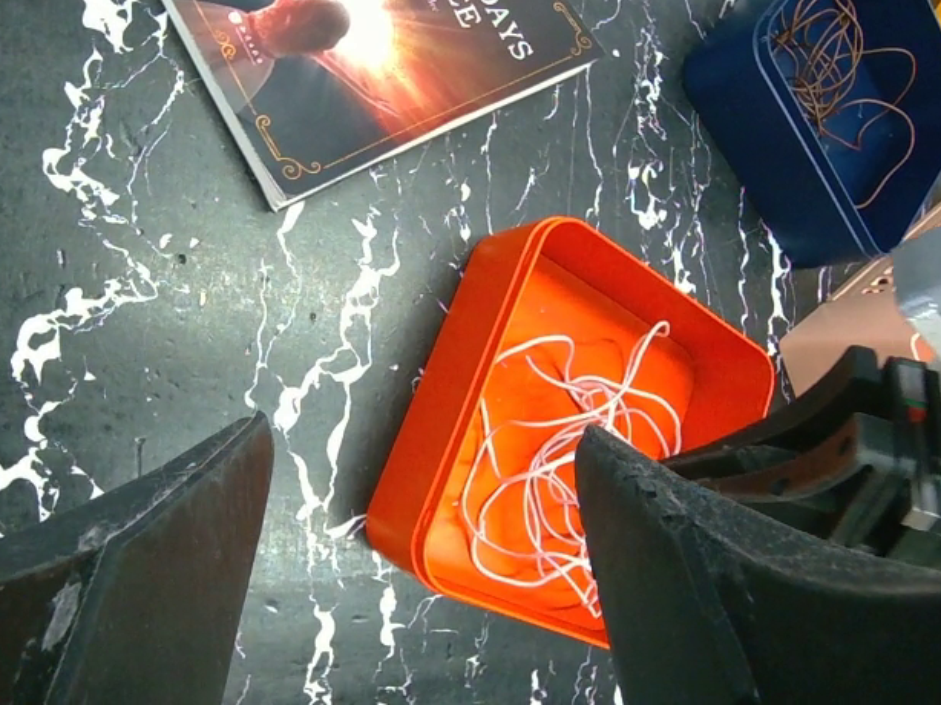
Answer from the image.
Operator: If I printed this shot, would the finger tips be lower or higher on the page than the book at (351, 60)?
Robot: In the shot, the finger tips appear lower than the book at (351, 60).
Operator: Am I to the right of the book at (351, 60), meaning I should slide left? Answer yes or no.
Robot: yes
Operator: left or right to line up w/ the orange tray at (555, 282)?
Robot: The answer is right.
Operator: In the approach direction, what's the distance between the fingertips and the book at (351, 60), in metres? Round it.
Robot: Approx. 0.22 metres.
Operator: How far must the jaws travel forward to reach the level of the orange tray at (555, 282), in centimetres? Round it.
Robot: The orange tray at (555, 282) is 19 centimetres ahead.
